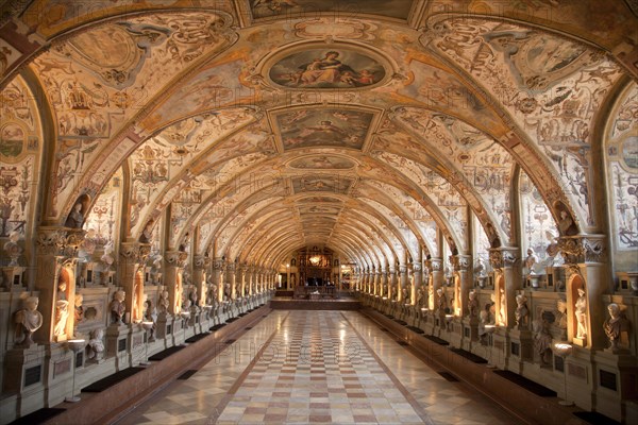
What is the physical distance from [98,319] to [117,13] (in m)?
8.58

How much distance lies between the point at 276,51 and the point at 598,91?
6271mm

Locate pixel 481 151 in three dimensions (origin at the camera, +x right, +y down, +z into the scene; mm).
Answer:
(4725, -1782, 14258)

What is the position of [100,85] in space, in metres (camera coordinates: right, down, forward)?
(-4.30, -2.50, 9.62)

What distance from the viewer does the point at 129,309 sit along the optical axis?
1424cm

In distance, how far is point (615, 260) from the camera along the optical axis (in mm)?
9594

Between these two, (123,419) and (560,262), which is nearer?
(123,419)

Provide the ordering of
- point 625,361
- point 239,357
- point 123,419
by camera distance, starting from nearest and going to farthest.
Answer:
point 625,361 → point 123,419 → point 239,357

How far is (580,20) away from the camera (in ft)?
22.5

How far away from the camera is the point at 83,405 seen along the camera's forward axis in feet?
31.2

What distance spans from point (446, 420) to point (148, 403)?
6860mm

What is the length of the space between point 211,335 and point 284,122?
1125cm

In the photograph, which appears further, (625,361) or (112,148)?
(112,148)

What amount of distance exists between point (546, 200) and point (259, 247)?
110 ft

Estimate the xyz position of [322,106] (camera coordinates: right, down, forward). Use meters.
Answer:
(0.10, -2.76, 12.75)

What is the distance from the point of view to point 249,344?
859 inches

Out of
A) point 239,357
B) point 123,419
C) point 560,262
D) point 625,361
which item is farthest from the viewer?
point 239,357

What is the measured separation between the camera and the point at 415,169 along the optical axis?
17703mm

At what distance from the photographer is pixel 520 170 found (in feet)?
46.8

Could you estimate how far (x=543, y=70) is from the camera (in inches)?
356

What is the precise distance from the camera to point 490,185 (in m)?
14.9

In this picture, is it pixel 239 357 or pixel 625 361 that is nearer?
pixel 625 361

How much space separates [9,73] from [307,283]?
2471 inches
